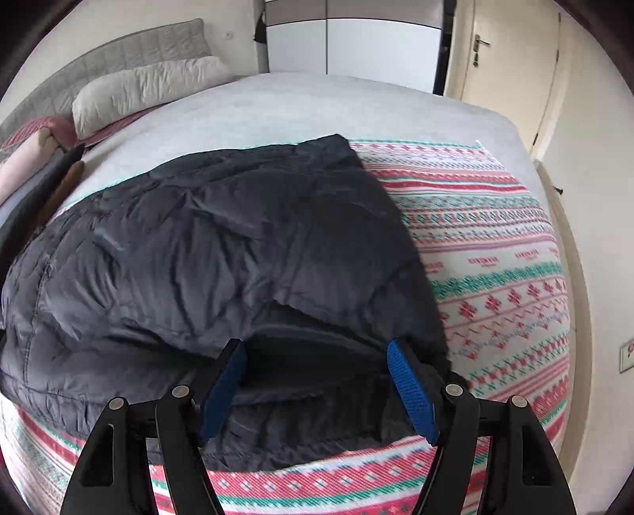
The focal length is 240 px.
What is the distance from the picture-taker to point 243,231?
0.13 metres

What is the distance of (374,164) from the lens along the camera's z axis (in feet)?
1.02

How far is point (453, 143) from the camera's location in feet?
1.26

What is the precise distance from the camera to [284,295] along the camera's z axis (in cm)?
12.2

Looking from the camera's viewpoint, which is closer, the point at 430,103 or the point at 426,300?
the point at 426,300

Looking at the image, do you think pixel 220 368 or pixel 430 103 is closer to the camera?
pixel 220 368

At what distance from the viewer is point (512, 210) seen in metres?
0.25

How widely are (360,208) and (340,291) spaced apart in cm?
5.7

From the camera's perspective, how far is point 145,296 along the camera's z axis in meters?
0.12

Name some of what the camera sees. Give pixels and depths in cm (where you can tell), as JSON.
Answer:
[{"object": "grey bedspread", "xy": [317, 106], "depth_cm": 50.3}, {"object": "jacket", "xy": [222, 253], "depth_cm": 12.8}, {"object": "wardrobe", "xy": [349, 47]}]

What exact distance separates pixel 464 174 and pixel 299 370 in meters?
0.36

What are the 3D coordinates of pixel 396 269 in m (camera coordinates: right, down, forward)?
(0.041, -0.003, 0.125)

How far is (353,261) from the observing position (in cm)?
12.4

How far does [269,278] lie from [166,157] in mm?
447

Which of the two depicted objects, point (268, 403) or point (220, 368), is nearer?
point (220, 368)

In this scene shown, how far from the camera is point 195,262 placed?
12.7cm

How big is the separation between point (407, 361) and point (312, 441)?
0.199 ft

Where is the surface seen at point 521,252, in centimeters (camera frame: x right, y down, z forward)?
(22.6, -2.6, 20.4)
